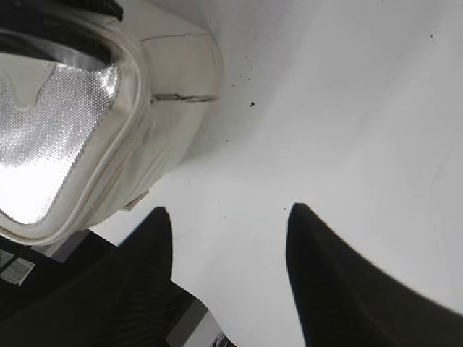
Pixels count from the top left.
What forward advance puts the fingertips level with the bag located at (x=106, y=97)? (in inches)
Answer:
2.5 inches along the approach axis.
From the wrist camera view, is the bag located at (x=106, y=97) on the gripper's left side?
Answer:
Yes.
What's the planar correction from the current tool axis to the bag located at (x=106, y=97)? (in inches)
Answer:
Move the gripper 2.2 inches to the left and 1.2 inches up.
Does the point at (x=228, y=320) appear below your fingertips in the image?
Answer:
Yes.
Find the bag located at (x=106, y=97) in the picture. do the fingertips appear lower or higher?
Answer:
The fingertips are lower in the picture.
